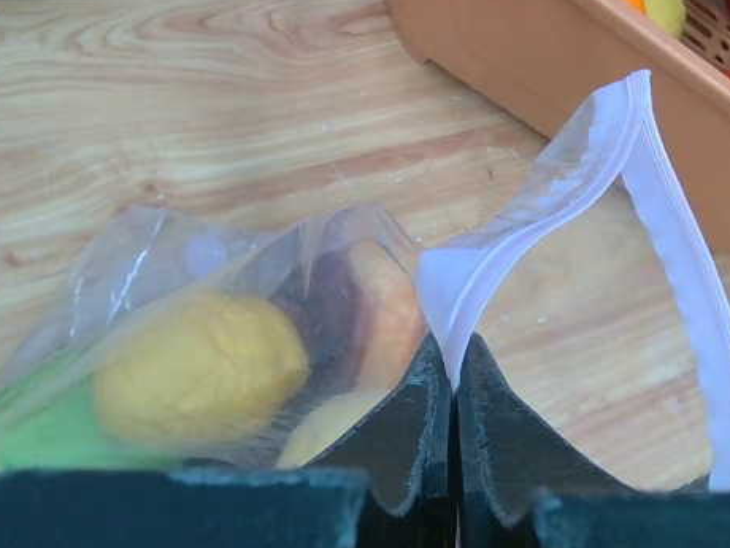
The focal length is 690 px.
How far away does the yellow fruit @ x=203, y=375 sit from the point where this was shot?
0.277 meters
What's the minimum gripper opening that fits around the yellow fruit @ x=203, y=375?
0.085 meters
